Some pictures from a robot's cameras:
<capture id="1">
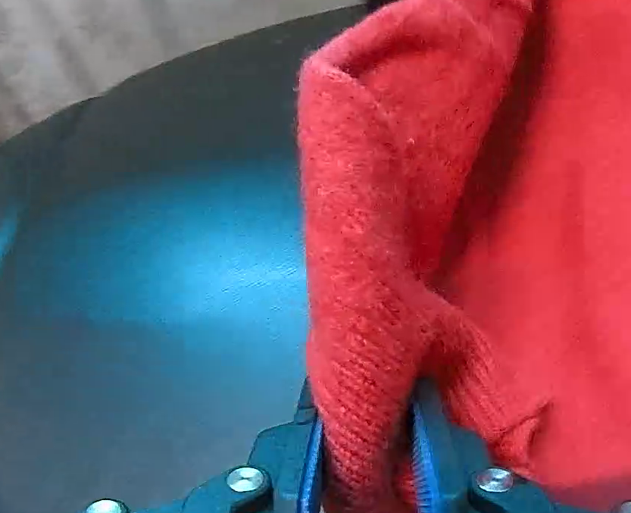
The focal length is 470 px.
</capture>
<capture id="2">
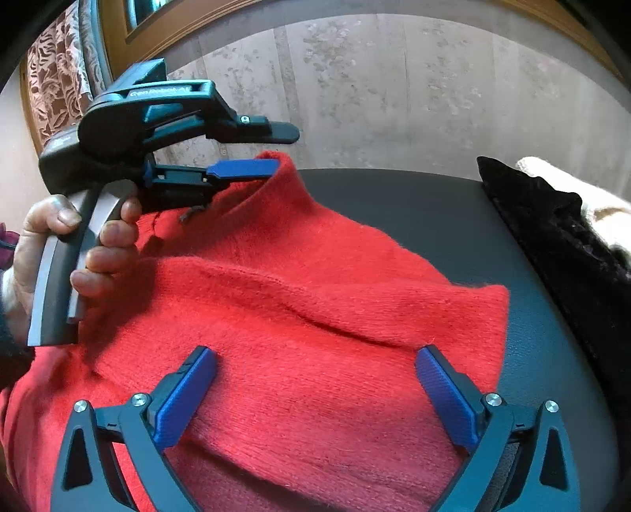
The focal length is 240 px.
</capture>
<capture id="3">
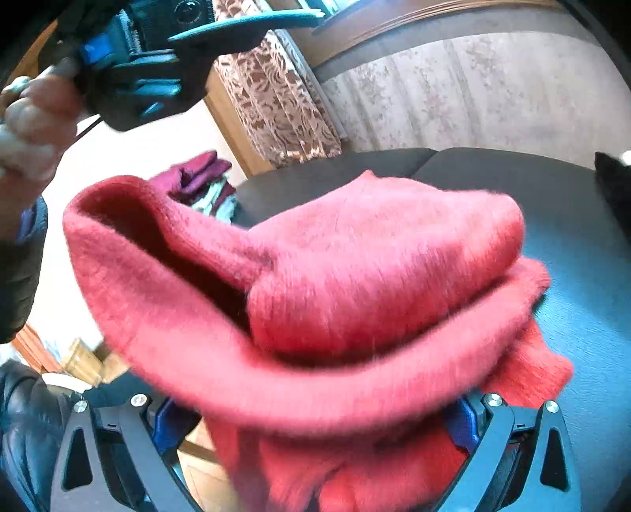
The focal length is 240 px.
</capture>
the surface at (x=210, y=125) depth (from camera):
144.7 centimetres
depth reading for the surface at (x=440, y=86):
38.3 centimetres
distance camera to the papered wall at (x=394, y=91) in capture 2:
27.7 centimetres
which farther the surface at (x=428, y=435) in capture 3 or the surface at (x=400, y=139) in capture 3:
The surface at (x=400, y=139) in capture 3
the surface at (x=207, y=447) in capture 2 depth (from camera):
7.4 centimetres
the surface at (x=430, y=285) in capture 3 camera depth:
7.3 centimetres
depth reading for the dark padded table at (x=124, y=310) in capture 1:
23.4 centimetres
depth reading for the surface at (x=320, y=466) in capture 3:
7.6 centimetres
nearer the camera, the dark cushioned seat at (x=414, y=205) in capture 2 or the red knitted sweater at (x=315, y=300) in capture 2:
The red knitted sweater
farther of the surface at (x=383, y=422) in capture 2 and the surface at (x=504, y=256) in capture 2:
The surface at (x=504, y=256) in capture 2
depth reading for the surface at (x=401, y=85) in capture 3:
46.0 centimetres
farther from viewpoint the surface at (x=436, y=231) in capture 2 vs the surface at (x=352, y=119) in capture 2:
The surface at (x=352, y=119) in capture 2
